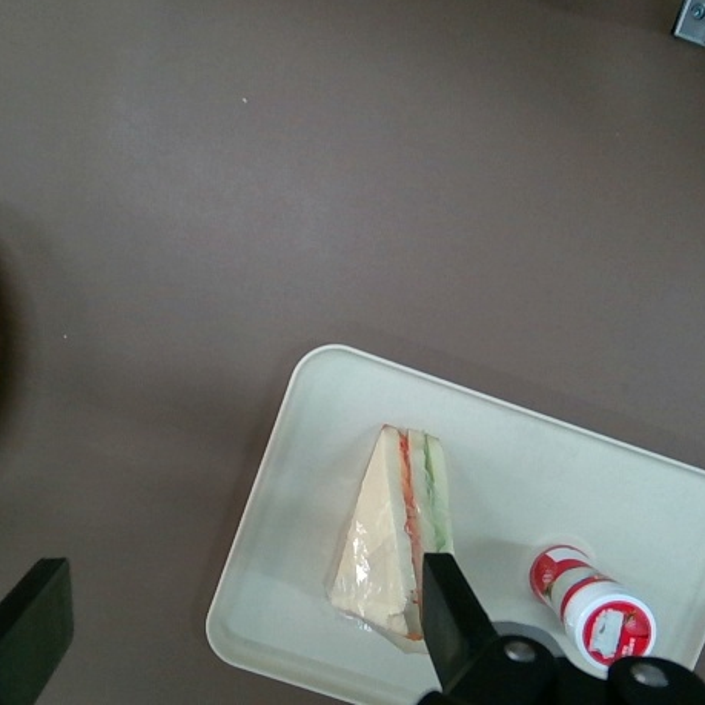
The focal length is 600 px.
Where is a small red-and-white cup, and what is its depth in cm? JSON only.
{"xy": [590, 601], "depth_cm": 38.9}
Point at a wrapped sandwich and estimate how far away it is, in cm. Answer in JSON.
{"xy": [398, 529], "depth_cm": 39.6}
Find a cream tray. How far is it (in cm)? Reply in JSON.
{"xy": [529, 460], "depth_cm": 46.1}
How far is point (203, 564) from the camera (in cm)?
46.7
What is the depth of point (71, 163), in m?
0.443
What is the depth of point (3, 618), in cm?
11.6
